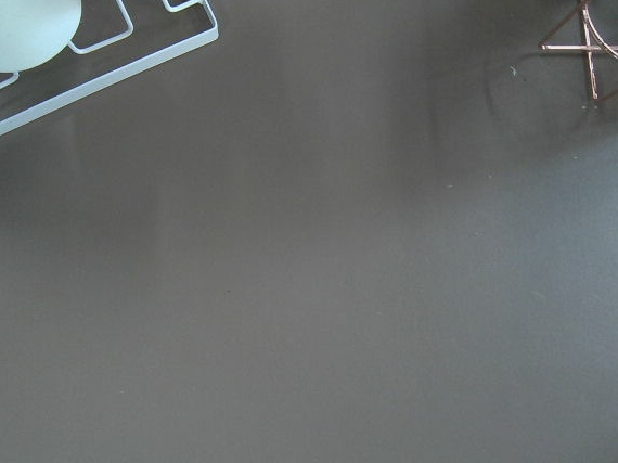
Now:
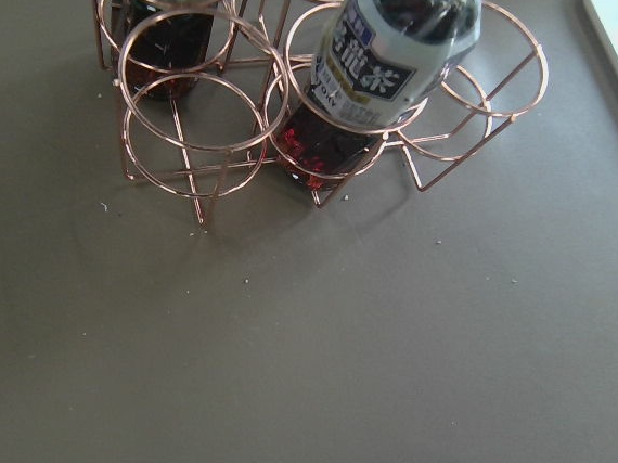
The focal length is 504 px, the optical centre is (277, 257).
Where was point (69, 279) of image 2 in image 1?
[481, 128]
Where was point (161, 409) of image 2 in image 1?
[543, 249]
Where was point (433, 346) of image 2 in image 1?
out of view
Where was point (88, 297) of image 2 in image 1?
[494, 147]
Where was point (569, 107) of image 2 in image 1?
out of view
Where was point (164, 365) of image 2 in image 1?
[549, 215]
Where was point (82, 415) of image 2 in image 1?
[483, 240]
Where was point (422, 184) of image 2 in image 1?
out of view
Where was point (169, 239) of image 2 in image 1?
[564, 108]
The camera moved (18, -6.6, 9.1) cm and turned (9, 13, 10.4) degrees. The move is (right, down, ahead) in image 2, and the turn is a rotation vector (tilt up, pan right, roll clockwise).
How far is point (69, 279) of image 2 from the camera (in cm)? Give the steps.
Same point in image 1: (481, 128)
Lens distortion: small
With the camera's turn undone = (481, 128) rotated by (-9, -13, -10.4) degrees = (337, 193)
Parallax in x = 337 − 69 = 268 px
Pixels from centre = 337 − 277 = 60 px
Depth = (focal length × move right − pixels from centre × move ahead) ÷ parallax = (504 × 18 − 60 × 9.1) ÷ 268 = (9072 − 546) ÷ 268 = 8526 ÷ 268 = 31.8 cm
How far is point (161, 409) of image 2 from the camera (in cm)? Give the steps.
Same point in image 1: (543, 249)
Lens distortion: small
With the camera's turn undone = (543, 249) rotated by (-9, -13, -10.4) degrees = (413, 291)
Parallax in x = 413 − 161 = 252 px
Pixels from centre = 413 − 277 = 136 px
Depth = (focal length × move right − pixels from centre × move ahead) ÷ parallax = (504 × 18 − 136 × 9.1) ÷ 252 = (9072 − 1237.6) ÷ 252 = 7834.4 ÷ 252 = 31.1 cm
